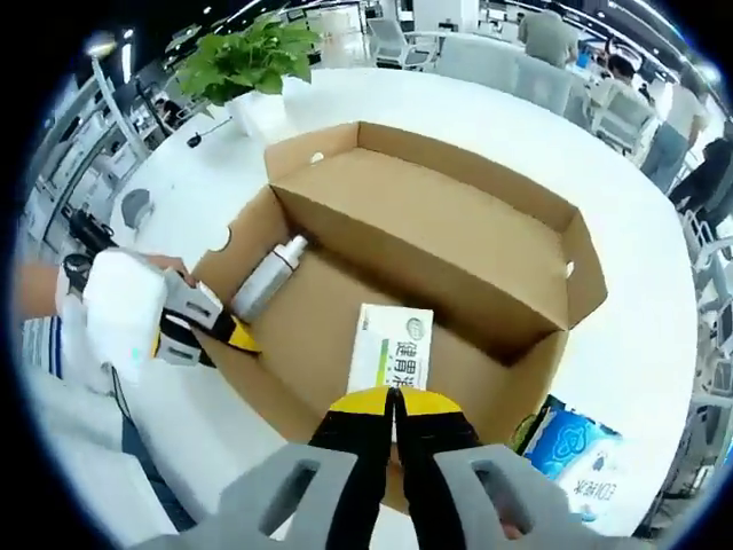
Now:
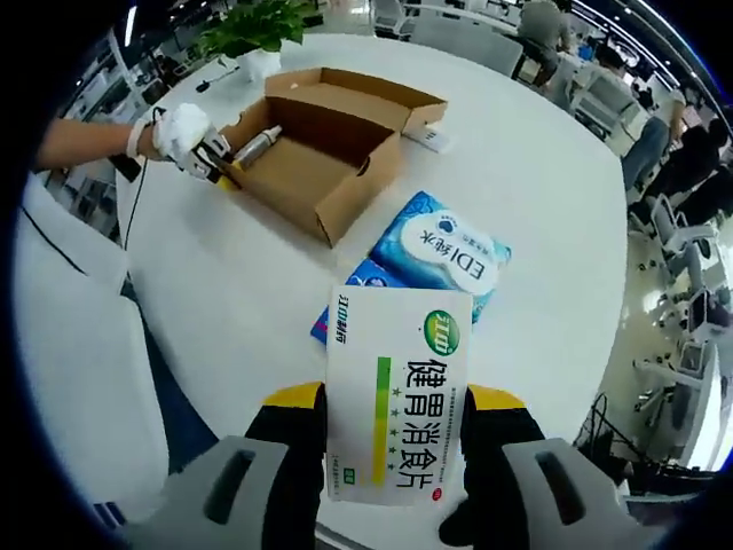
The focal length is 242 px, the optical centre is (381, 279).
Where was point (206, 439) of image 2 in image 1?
out of view
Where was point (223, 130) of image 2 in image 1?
[203, 265]
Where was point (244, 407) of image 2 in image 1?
out of view
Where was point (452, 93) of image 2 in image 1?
[527, 159]
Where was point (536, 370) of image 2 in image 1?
out of view
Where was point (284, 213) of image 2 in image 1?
hidden
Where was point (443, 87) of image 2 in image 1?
[513, 149]
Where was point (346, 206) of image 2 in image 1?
hidden
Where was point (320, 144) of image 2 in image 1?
[382, 283]
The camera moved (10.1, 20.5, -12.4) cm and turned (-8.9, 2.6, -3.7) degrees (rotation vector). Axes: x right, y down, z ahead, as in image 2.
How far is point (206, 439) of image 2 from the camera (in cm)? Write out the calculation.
Same point in image 1: out of view, so can't triangulate
Depth by eye ~ 21.6 cm
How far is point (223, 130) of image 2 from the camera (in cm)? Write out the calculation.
Same point in image 1: (203, 265)
Lens distortion: too large to triangulate
Depth by eye ~ 29.2 cm
